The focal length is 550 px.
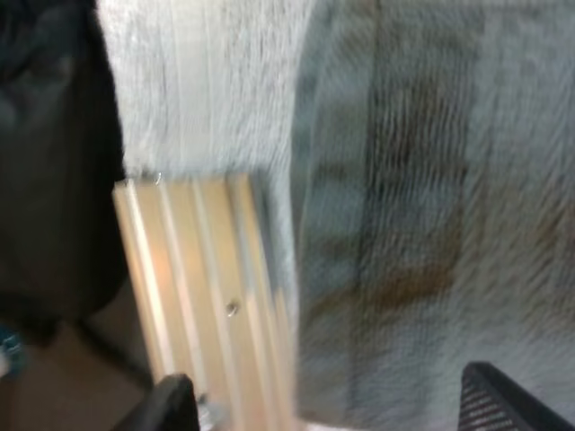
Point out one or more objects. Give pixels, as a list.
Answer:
- towel (431, 225)

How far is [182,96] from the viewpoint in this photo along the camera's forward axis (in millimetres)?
278

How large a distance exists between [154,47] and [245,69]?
0.182ft

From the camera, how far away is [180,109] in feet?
0.921

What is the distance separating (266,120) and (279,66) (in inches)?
1.03

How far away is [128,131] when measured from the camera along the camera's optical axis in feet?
0.991

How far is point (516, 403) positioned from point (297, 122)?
18.3cm

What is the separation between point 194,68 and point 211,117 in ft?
0.080

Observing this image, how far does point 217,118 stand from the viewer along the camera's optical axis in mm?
272

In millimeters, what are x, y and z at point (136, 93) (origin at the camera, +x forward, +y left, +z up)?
(293, 87, 70)

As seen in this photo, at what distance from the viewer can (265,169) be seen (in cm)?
26.5

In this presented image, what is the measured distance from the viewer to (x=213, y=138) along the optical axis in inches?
10.87

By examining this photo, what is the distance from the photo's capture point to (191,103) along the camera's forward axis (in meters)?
0.276

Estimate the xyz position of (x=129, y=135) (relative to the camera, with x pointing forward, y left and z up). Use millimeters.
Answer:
(302, 93, 50)

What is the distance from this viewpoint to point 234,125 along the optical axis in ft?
0.882
